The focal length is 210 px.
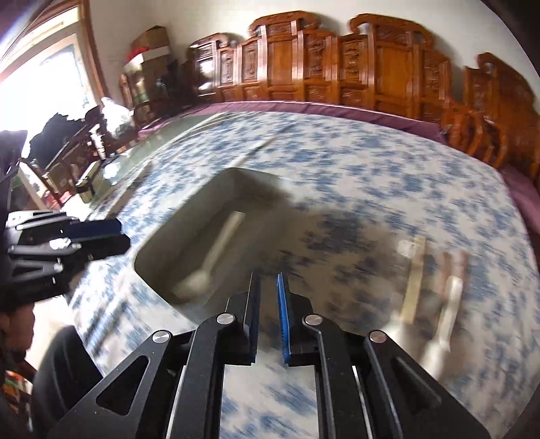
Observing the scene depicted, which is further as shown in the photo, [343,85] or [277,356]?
[343,85]

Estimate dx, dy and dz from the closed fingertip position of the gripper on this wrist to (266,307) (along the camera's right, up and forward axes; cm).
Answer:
(-0.4, -4.9, 8.3)

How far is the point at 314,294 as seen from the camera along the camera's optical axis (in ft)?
0.703

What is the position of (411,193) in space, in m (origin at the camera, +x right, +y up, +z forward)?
(0.249, 0.061, 0.298)

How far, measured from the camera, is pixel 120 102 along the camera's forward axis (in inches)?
52.69

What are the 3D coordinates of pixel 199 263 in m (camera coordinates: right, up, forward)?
(-0.091, -0.046, 0.263)

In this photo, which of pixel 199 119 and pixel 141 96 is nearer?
pixel 199 119

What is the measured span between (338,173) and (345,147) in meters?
0.116

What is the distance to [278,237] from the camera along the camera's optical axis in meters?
0.275

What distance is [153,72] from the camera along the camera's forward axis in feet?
4.181

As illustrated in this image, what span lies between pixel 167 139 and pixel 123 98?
155.0 cm

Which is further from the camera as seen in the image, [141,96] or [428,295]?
[141,96]

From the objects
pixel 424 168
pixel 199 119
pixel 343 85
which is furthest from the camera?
pixel 343 85

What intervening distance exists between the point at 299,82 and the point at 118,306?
1391 mm

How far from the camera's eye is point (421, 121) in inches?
31.87

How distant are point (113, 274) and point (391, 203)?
1.526 ft

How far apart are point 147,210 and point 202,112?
1.221m

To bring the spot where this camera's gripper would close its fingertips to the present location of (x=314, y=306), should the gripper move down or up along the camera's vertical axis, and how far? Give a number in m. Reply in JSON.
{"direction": "down", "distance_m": 0.046}

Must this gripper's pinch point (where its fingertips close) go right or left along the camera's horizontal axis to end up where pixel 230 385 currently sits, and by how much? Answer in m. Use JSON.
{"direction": "left", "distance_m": 0.038}

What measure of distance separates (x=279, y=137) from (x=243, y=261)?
0.382 metres

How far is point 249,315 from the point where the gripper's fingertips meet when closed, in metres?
0.048

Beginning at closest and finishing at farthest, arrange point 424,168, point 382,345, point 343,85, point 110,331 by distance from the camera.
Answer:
point 382,345, point 110,331, point 424,168, point 343,85

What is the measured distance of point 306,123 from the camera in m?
0.540

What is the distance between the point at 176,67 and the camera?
141.8cm

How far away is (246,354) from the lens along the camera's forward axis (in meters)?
0.063

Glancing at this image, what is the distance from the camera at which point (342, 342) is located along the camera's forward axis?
6.3 cm

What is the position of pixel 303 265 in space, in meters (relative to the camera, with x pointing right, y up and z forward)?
(0.042, -0.044, 0.242)
